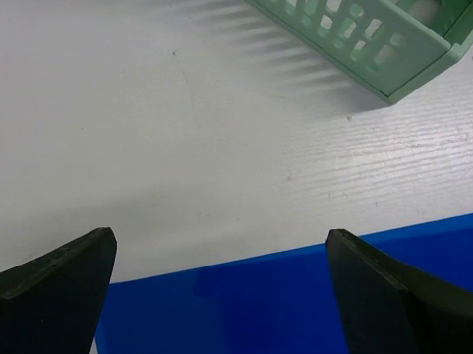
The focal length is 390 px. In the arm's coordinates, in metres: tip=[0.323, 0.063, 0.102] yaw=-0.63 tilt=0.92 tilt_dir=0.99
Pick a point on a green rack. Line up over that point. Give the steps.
Green rack: pixel (353, 5)
Going straight down, the gripper lands at: (238, 225)
Error right in the picture ≈ 0.060 m
Error up in the picture ≈ 0.107 m
Picture right, in the arm's axes = (cos(yaw), sin(yaw)) = (cos(-0.63), sin(-0.63)) = (0.808, -0.589)
Picture up, in the arm's axes = (-sin(yaw), cos(yaw)) = (0.589, 0.808)
Move = error right × picture right + error up × picture up = 0.060 × (0.808, -0.589) + 0.107 × (0.589, 0.808) = (0.112, 0.051) m
New position = tip + move = (0.323, 0.063) + (0.112, 0.051) = (0.435, 0.114) m
Length of the move = √(0.112² + 0.051²) = 0.123 m
Lined up already (within 0.02 m)? 0.123 ≥ 0.02, so no
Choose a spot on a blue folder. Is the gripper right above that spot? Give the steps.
Blue folder: pixel (235, 342)
Going straight down, the gripper lands at: (238, 225)
Error right in the picture ≈ -0.003 m
Error up in the picture ≈ -0.076 m
Picture right, in the arm's axes = (cos(yaw), sin(yaw)) = (cos(-0.63), sin(-0.63)) = (0.808, -0.589)
Picture up, in the arm's axes = (-sin(yaw), cos(yaw)) = (0.589, 0.808)
Move = error right × picture right + error up × picture up = -0.003 × (0.808, -0.589) + (-0.076) × (0.589, 0.808) = (-0.047, -0.060) m
New position = tip + move = (0.323, 0.063) + (-0.047, -0.060) = (0.276, 0.003) m
Length of the move = √((-0.047)² + (-0.060)²) = 0.076 m
Lined up (within 0.02 m)? 0.076 ≥ 0.02, so no
